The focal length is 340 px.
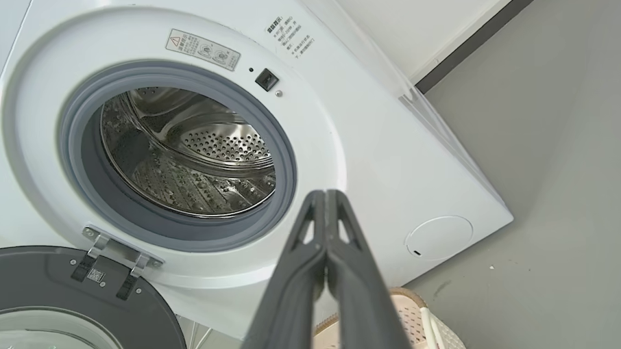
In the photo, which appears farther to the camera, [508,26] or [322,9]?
[508,26]

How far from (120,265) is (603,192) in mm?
809

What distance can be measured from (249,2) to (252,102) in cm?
12.7

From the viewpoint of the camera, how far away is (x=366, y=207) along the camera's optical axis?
1.781ft

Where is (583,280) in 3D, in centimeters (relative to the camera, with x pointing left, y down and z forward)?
(-39.7, 15.4, 47.0)

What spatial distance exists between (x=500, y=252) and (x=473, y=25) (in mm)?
664

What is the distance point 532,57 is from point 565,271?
543mm

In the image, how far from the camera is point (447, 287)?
637 millimetres

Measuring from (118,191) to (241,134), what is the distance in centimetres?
38.0

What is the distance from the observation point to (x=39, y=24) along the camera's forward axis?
0.382 m

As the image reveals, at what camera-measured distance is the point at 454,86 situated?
0.972 meters

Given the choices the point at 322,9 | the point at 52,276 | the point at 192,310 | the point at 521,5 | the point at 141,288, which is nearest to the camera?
the point at 322,9

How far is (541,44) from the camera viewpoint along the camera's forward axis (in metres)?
0.796

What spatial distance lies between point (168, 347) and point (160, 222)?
221 millimetres

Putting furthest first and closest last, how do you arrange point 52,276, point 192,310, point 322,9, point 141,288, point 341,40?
point 192,310
point 141,288
point 52,276
point 322,9
point 341,40

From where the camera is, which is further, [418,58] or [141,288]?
[418,58]

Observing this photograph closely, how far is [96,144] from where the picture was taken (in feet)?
1.770

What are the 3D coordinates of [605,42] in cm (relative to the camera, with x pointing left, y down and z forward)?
(-59.9, -27.1, 66.0)

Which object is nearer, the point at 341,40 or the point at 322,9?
the point at 341,40

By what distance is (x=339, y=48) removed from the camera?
39.5cm

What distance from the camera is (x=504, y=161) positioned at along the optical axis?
696 mm

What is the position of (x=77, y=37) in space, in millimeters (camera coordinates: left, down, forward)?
(274, -161, 402)

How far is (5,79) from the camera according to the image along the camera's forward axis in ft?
1.375
